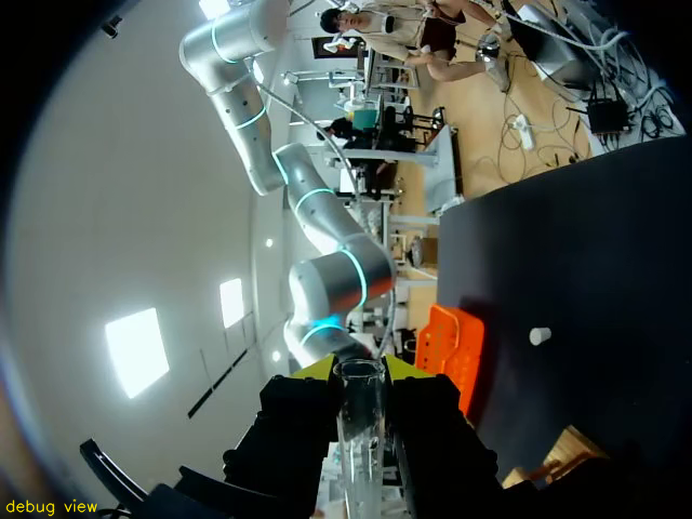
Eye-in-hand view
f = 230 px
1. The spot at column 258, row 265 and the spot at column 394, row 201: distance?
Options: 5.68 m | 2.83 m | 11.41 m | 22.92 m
2.83 m
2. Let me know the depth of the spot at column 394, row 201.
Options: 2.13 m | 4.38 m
4.38 m
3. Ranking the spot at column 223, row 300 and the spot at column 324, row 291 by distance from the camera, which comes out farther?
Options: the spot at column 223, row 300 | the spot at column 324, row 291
the spot at column 223, row 300
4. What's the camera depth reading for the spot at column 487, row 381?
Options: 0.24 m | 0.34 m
0.34 m
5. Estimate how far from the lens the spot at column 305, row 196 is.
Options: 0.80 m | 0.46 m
0.46 m
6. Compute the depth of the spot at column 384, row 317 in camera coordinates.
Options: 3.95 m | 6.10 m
3.95 m
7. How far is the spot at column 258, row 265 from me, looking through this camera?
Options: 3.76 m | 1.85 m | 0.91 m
3.76 m
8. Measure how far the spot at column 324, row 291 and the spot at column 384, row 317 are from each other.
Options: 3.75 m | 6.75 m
3.75 m
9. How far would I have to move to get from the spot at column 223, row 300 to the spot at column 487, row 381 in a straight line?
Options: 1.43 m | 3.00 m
3.00 m
